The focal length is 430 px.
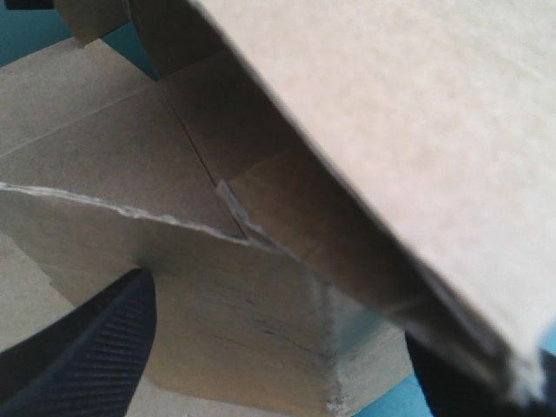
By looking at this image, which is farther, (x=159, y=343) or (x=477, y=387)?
(x=159, y=343)

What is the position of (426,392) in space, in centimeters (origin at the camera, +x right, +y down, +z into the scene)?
(3.8, 5.1, 10.9)

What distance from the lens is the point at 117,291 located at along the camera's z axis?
10.1 centimetres

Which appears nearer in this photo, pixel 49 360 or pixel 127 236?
pixel 49 360

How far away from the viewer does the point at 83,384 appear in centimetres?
8.1

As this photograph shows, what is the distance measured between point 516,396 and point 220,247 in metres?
0.064

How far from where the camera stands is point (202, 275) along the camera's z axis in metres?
0.115

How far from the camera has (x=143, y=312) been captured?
0.365 feet

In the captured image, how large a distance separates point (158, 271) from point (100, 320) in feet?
0.106

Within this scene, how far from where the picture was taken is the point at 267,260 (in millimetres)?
98

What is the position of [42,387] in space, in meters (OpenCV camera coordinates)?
(-0.036, 0.031, 0.066)

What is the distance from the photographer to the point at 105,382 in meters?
0.091

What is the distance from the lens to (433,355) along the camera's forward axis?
104 mm

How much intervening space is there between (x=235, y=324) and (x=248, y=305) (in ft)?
0.057

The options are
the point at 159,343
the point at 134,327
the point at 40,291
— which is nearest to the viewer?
the point at 134,327

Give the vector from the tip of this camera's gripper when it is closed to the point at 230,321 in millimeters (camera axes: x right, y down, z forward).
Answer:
(-16, 9, 11)

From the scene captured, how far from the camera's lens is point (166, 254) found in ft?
0.367

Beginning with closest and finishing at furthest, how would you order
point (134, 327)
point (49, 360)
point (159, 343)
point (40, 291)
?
point (49, 360), point (134, 327), point (159, 343), point (40, 291)

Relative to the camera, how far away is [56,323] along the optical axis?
0.088m

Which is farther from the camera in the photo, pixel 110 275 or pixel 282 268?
pixel 110 275

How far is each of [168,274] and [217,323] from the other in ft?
0.094

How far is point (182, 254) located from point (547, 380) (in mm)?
80

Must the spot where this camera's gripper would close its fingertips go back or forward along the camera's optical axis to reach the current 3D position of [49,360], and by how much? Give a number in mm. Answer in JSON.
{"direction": "back", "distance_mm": 48}

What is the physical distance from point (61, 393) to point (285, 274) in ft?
0.162

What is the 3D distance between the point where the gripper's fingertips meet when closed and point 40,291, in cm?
22.1

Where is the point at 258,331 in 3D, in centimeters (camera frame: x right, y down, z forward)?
(-0.6, 4.4, 13.3)

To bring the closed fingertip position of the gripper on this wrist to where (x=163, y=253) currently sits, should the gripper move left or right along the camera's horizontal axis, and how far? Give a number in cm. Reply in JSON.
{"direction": "left", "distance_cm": 3.1}
